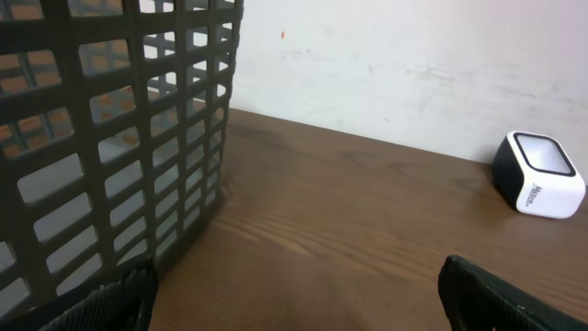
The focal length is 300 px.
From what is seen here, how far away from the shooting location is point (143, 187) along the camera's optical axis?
0.630 feet

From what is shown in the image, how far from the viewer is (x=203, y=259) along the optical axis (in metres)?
0.304

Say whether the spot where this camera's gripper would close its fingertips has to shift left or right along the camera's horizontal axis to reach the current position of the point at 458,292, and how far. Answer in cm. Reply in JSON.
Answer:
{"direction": "right", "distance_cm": 4.8}

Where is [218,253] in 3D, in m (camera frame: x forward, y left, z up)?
(0.314, 0.082, -0.092)

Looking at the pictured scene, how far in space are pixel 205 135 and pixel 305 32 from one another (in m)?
0.386

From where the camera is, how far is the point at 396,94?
56.1 cm

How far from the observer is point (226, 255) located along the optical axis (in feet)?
1.030

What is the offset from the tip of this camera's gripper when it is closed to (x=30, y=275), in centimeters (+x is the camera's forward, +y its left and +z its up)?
(4.1, 12.1, -1.7)

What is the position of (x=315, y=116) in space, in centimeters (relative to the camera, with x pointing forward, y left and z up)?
(62.5, -4.1, 10.4)

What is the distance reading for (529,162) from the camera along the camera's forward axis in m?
0.438

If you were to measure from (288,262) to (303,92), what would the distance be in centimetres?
38.6

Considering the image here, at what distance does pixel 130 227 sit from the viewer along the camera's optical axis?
19.7 centimetres

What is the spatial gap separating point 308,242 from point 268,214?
6.4 cm

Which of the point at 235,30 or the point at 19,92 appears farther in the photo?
the point at 235,30

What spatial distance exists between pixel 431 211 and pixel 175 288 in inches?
13.52

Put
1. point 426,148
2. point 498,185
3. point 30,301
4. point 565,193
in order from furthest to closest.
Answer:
point 426,148, point 498,185, point 565,193, point 30,301

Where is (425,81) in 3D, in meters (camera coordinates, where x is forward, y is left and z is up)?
(0.537, -0.234, 0.153)

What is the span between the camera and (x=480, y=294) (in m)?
0.076

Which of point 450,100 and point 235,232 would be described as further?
point 450,100

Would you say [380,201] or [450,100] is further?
[450,100]

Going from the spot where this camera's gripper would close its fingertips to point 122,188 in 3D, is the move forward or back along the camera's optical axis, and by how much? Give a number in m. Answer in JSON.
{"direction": "forward", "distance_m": 0.079}

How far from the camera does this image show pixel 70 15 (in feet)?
0.369

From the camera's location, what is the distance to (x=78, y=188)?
144 mm

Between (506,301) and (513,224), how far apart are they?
443mm

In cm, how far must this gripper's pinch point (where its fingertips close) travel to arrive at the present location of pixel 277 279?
21.5

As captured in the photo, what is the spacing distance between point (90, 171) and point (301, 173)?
0.342 meters

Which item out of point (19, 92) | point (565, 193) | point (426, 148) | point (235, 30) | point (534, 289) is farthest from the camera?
point (426, 148)
